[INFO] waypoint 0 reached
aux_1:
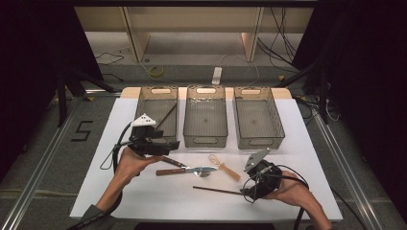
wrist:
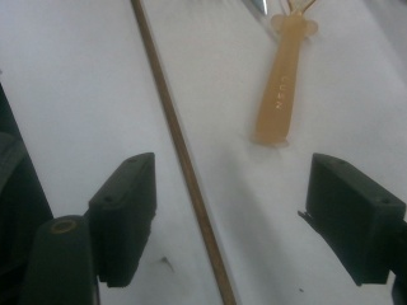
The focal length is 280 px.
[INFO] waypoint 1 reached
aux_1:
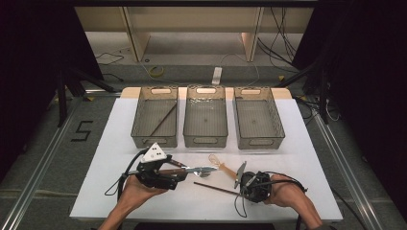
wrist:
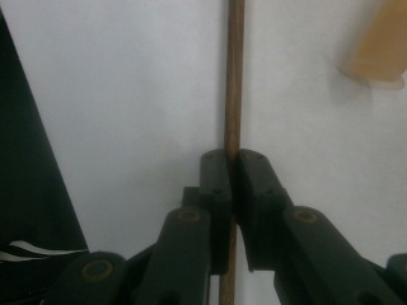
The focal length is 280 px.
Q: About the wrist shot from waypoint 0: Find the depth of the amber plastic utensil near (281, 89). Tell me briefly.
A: Depth: 15 centimeters.
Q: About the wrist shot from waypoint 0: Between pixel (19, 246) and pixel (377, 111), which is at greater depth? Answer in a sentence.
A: Pixel (19, 246) is more distant.
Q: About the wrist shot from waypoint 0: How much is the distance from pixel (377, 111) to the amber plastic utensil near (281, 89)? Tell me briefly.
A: roughly 6 centimeters
